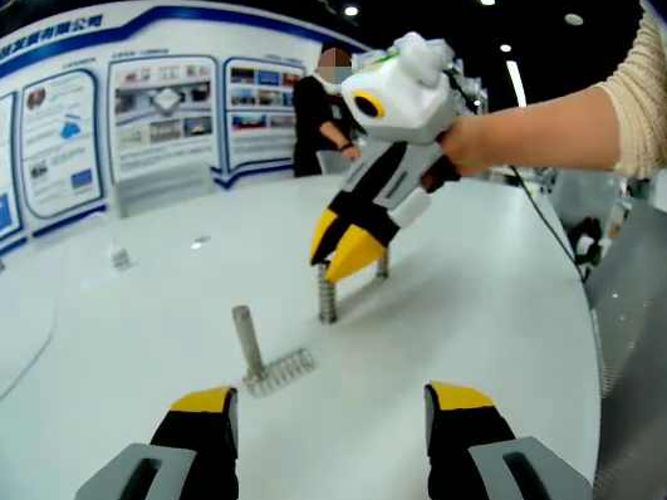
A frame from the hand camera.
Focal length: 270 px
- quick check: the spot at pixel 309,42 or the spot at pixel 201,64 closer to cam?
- The spot at pixel 201,64
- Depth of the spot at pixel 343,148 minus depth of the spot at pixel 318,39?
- Approximately -0.88 meters
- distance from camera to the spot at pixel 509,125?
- Approximately 0.18 meters
